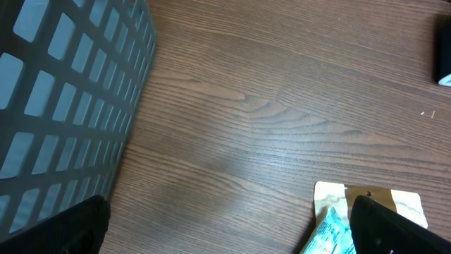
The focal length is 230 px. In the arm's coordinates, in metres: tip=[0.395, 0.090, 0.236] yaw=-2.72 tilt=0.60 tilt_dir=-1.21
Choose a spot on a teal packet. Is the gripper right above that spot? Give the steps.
Teal packet: pixel (331, 240)
Spot straight below the gripper: (218, 175)
Error right in the image ≈ 0.148 m
Error up in the image ≈ -0.083 m
Image right, in the arm's axes = (cos(yaw), sin(yaw)) = (cos(-2.72), sin(-2.72)) = (-0.912, -0.409)
Image up, in the arm's axes = (-sin(yaw), cos(yaw)) = (0.409, -0.912)
Move = error right × image right + error up × image up = 0.148 × (-0.912, -0.409) + (-0.083) × (0.409, -0.912) = (-0.169, 0.015) m
New position = tip + move = (0.395, 0.090) + (-0.169, 0.015) = (0.226, 0.105) m
Distance to move = √((-0.169)² + 0.015²) = 0.170 m
Lined up (within 0.02 m)? 0.170 ≥ 0.02, so no
